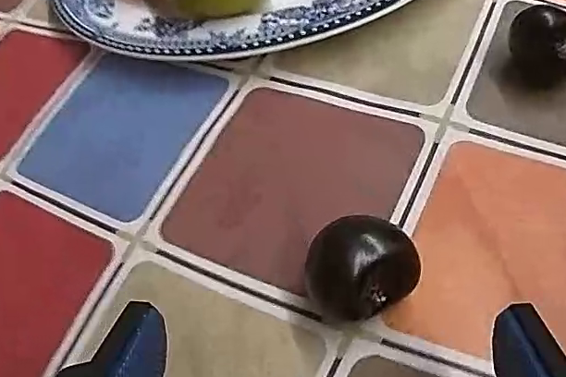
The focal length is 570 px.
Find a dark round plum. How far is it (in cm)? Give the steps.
Location: (362, 266)
Opposite edges: (307, 292), (411, 240)
Apparent size = √((411 - 307)² + (292 - 240)²) = 116 px
Physical size ≈ 2.9 cm
Distance = focal length · physical size / apparent size = 570 · 2.9 / 116 = 14.2 cm
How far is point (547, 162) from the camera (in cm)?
17.2
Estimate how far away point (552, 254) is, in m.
0.155
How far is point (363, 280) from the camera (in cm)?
13.6
